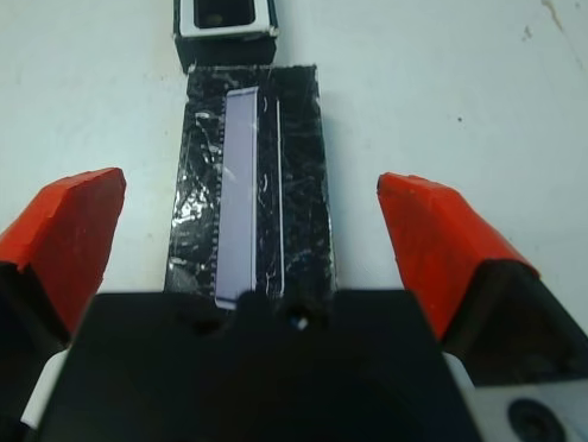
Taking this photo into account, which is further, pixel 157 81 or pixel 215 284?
pixel 157 81

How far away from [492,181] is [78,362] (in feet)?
0.56

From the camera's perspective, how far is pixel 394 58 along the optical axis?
19.7cm

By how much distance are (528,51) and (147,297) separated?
0.771ft

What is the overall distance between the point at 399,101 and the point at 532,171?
0.07m

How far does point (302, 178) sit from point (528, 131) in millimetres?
120

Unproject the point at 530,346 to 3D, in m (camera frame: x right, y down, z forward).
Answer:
(0.043, 0.023, 0.071)

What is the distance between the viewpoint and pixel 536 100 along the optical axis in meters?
0.19

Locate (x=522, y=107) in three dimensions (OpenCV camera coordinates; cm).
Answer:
(11.2, -5.6, 18.7)

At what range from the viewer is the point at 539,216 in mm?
162

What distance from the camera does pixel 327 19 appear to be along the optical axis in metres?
0.21

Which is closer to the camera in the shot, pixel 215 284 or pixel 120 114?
pixel 215 284

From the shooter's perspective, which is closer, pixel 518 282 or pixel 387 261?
pixel 518 282

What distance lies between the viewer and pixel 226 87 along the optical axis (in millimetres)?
152

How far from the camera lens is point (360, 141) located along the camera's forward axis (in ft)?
0.57

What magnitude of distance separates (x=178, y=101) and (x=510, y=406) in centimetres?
17.7

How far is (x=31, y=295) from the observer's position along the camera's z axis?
71mm

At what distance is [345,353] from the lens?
52 millimetres

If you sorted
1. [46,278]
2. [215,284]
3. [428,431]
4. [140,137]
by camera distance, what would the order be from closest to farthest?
[428,431]
[46,278]
[215,284]
[140,137]

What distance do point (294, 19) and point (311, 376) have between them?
0.21 metres

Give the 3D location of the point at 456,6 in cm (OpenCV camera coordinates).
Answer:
(9.5, -12.6, 21.8)

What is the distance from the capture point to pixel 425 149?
0.570 feet

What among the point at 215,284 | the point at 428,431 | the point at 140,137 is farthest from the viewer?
the point at 140,137
